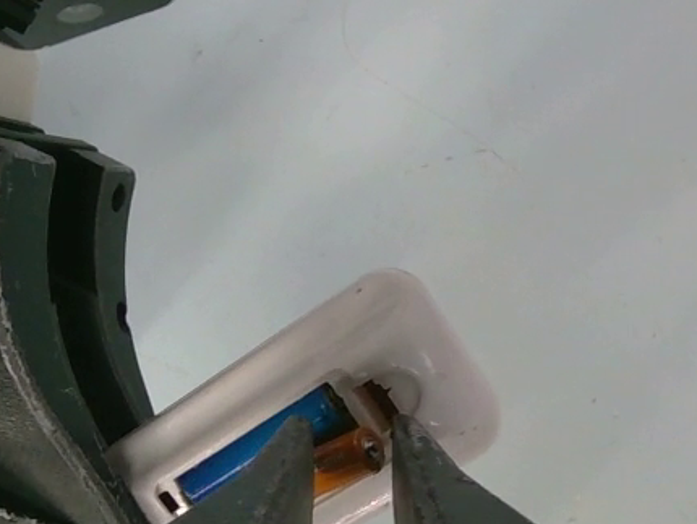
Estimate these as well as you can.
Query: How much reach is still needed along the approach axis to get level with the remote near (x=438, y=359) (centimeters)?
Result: Roughly 1.4 centimeters.
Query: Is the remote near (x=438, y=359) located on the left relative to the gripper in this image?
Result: No
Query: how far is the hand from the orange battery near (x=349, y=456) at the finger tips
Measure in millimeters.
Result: Looks like 7 millimeters.
